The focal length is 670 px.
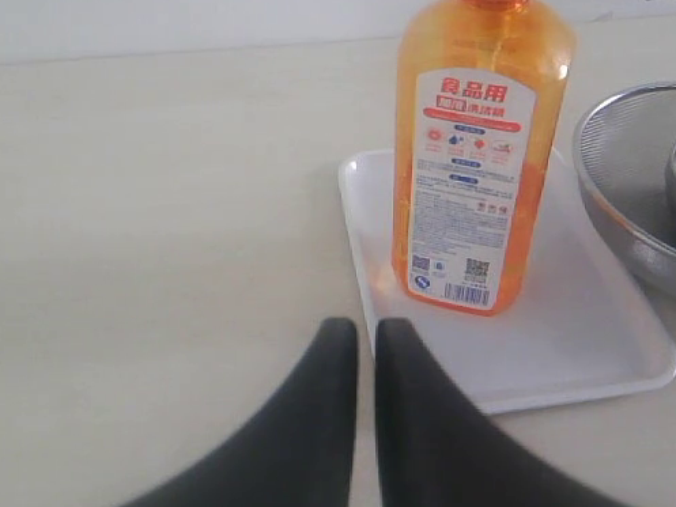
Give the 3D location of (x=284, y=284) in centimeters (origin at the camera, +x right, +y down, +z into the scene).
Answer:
(-3.8, 2.2, 48.6)

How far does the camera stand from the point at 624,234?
41.8 cm

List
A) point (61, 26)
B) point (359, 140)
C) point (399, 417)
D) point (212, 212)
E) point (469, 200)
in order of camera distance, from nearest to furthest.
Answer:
point (399, 417) → point (469, 200) → point (212, 212) → point (359, 140) → point (61, 26)

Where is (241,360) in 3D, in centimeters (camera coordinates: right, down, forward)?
(-6.2, 6.9, 44.3)

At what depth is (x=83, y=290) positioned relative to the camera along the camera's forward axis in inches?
19.23

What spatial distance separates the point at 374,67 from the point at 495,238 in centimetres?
34.1

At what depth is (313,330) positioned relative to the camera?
45.7 cm

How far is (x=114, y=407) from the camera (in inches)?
16.70

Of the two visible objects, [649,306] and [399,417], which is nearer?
[399,417]

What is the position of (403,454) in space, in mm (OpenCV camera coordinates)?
(7, 21, 73)

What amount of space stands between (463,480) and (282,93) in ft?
2.039

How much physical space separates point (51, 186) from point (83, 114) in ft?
0.341

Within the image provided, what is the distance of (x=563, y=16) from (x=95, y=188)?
53.2 cm

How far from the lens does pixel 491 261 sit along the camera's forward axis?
42.1cm

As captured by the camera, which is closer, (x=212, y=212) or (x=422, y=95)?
(x=422, y=95)

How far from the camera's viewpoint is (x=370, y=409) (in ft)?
0.346

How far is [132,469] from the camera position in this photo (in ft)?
1.302

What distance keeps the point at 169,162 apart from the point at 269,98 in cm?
12.6

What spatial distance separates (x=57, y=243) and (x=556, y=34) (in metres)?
0.388

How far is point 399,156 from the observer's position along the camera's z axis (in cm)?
38.5

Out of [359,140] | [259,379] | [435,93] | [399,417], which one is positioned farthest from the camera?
[359,140]

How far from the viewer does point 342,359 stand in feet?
0.326

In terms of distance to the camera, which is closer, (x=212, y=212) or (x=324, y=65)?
(x=212, y=212)
